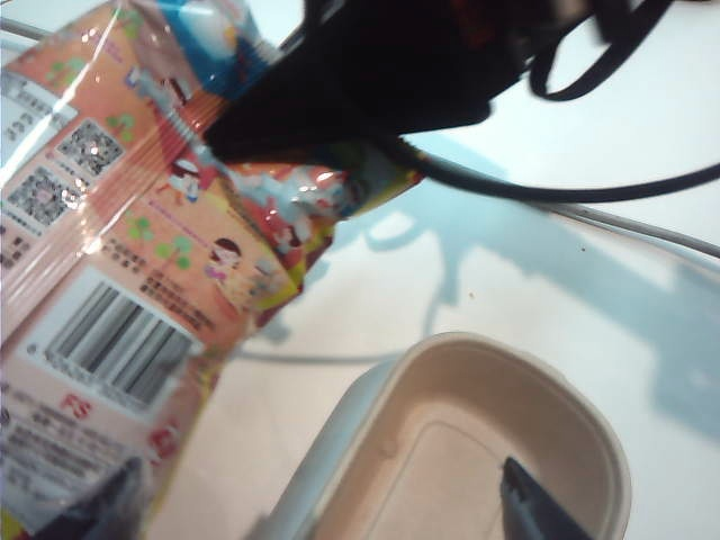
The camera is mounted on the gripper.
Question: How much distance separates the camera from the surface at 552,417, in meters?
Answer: 0.238

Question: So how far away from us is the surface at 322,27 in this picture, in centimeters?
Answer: 14.3

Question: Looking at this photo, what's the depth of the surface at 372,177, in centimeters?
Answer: 17.7

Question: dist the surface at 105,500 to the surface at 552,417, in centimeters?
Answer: 20.4

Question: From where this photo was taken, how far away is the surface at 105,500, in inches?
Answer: 3.2

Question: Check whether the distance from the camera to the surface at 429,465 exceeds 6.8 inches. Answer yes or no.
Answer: yes

